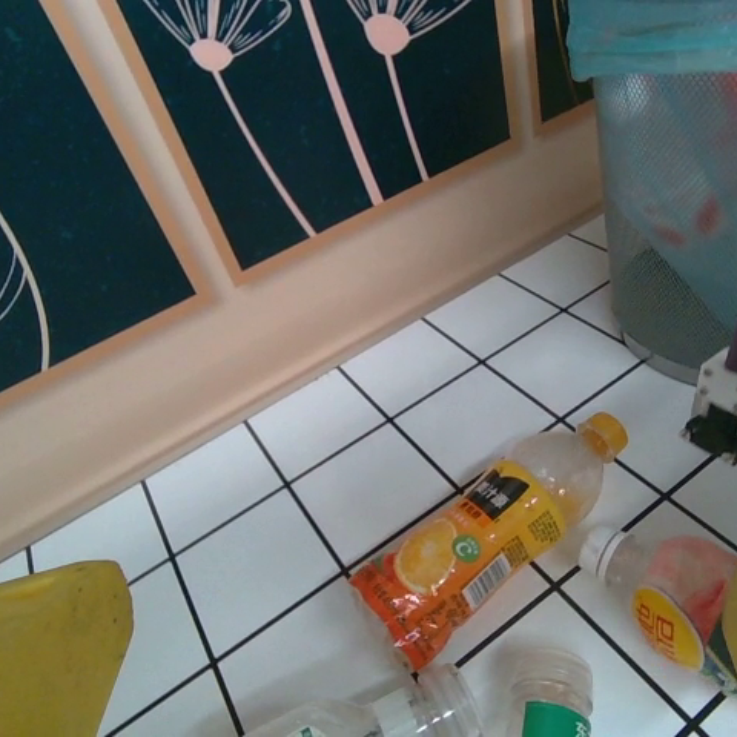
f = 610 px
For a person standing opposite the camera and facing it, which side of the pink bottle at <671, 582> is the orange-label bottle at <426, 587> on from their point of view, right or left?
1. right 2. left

1.

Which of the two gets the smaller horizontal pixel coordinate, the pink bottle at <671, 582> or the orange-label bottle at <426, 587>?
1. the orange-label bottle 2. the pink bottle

1.

